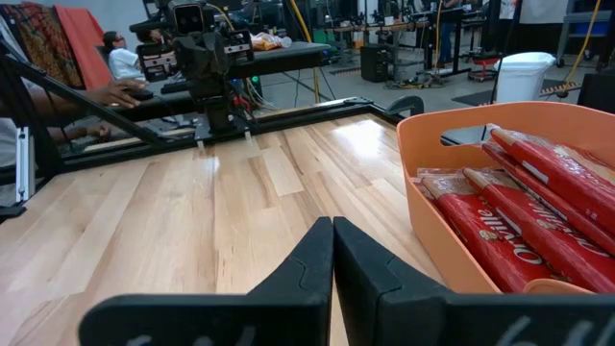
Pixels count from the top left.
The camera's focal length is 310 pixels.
Estimate the left/right move needed to align the gripper with the orange basket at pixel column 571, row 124.
A: 10.2 inches to the left
B: 10.2 inches to the right
=> B
Tell me the gap between the fingertips and the popcorn bag at pixel column 578, row 259.
A: 3.2 inches
B: 14.3 inches
C: 6.8 inches
D: 30.3 inches
=> C
How much farther forward along the gripper's axis is the orange basket than the fingertips?
A: 13.2 inches
B: 8.5 inches
=> B
